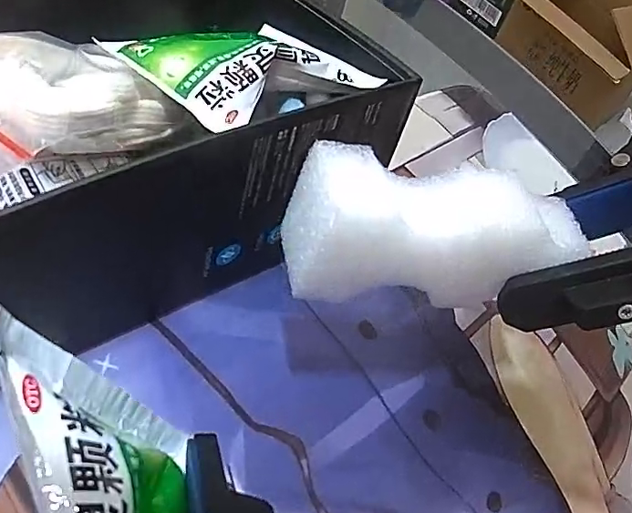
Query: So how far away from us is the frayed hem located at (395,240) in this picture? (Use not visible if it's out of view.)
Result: not visible
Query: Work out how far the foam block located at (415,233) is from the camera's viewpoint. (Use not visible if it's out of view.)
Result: About 133 mm
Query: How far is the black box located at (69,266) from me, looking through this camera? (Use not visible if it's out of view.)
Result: About 136 mm
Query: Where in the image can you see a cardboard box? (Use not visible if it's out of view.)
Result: (579,30)
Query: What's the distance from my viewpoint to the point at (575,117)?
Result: About 387 mm
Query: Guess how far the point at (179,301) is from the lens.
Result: About 188 mm
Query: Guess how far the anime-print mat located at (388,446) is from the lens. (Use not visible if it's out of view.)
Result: About 188 mm
